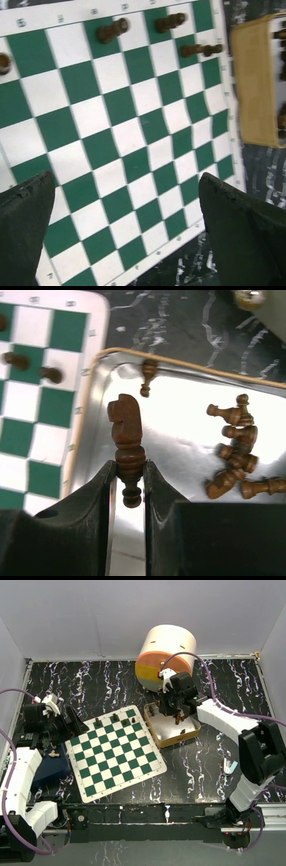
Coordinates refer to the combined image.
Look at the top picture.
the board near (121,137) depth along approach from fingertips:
11 centimetres
